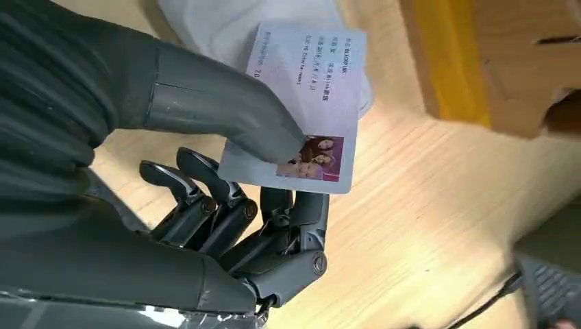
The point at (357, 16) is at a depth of 8.7 inches.
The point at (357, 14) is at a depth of 8.7 inches.
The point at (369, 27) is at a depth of 9.0 inches.
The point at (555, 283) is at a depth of 17.9 inches.
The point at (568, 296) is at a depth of 19.1 inches.
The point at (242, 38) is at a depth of 6.5 inches.
